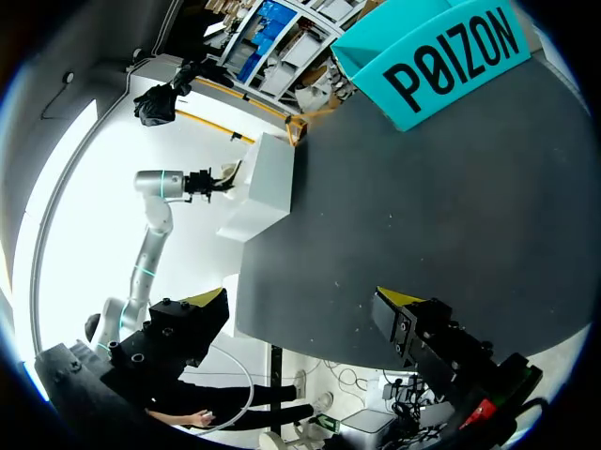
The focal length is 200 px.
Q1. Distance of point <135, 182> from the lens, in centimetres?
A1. 47.3cm

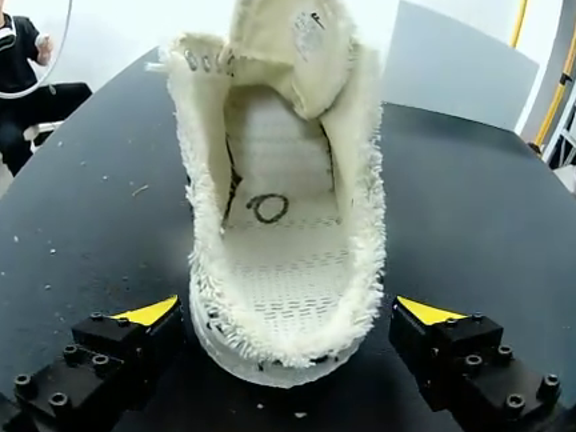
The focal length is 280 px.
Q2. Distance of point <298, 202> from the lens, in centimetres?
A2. 16.0cm

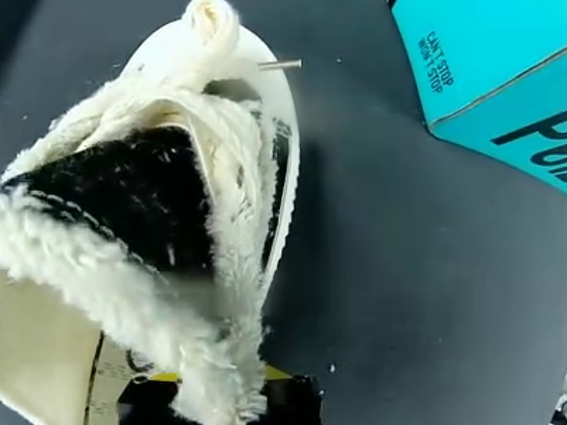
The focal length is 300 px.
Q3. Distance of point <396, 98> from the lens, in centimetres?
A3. 19.6cm

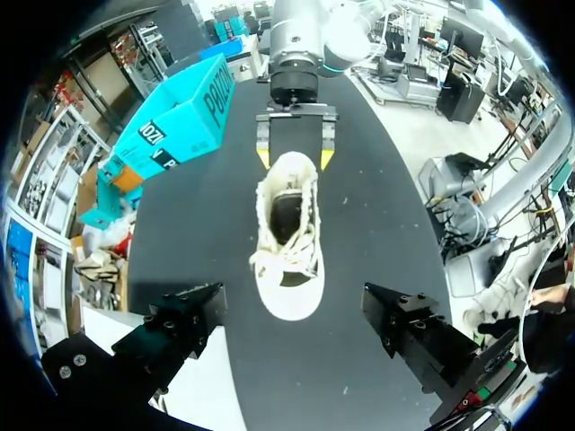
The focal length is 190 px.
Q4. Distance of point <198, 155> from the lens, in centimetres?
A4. 42.2cm

